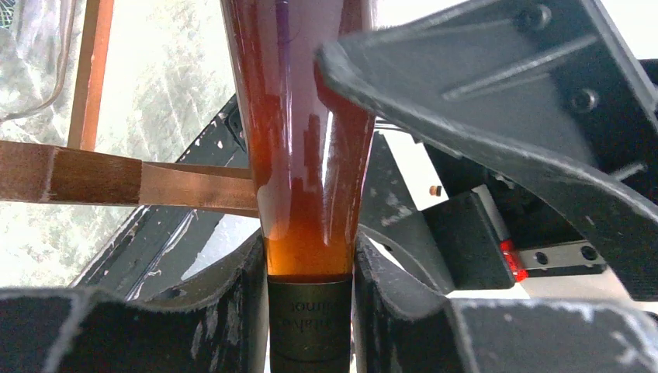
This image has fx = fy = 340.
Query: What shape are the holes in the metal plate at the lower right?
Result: round
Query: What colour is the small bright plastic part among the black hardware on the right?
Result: red
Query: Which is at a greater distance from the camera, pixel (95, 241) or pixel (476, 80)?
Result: Pixel (95, 241).
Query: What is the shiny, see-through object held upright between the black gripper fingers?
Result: a bottle
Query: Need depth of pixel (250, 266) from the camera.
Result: 9.5 centimeters.
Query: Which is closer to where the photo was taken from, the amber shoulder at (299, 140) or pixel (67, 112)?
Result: The amber shoulder at (299, 140).
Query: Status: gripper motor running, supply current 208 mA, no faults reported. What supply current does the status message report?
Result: 208 mA
